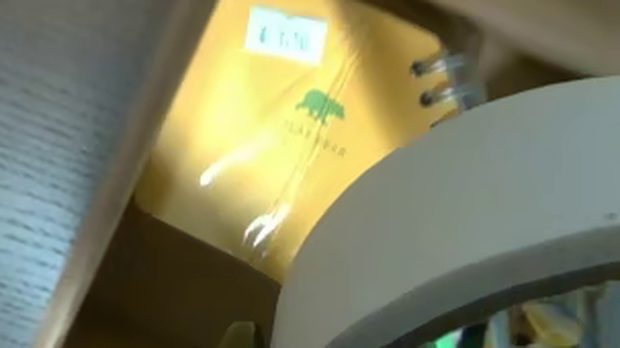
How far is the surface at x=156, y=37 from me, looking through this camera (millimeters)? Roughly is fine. 190 mm.
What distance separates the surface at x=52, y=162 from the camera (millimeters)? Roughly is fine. 196 mm.
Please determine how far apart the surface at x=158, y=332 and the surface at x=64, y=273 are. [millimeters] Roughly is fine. 35 mm.
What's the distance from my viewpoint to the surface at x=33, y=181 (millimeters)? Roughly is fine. 197 mm.
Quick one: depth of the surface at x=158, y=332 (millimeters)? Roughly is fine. 216 mm.
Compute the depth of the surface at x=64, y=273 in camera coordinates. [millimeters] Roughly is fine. 207 mm.
